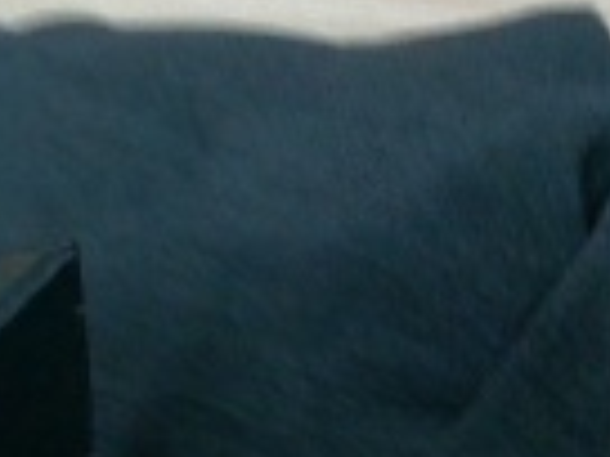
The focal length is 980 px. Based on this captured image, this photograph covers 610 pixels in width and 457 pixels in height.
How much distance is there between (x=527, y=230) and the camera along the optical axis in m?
0.09

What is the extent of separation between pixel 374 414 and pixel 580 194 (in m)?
0.03

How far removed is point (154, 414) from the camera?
0.320 feet

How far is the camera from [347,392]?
3.52 inches

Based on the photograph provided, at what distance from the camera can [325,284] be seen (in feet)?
0.31

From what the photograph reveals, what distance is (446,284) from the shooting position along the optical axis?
0.299 ft

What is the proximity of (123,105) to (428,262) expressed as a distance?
0.06 meters

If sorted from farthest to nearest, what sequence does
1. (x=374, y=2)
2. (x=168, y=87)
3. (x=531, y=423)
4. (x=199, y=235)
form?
(x=374, y=2) → (x=168, y=87) → (x=199, y=235) → (x=531, y=423)

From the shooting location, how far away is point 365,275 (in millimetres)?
93

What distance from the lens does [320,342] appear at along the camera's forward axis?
0.09 metres

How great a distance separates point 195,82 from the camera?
134 millimetres

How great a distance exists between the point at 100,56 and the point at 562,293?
3.40 inches

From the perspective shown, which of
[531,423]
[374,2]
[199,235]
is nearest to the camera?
[531,423]

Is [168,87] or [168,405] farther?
[168,87]

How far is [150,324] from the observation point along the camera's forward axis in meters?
0.10

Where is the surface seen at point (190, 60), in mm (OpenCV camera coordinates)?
(-16, -23, 138)

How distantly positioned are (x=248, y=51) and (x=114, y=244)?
35 millimetres

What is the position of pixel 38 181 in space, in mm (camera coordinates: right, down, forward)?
(-35, -6, 134)

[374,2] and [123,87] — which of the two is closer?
[123,87]

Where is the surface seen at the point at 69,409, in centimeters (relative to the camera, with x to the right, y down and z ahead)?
(-2.1, 1.6, 8.8)

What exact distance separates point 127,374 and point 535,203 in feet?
0.15

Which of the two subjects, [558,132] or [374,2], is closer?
[558,132]

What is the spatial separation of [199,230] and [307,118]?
1.8 centimetres
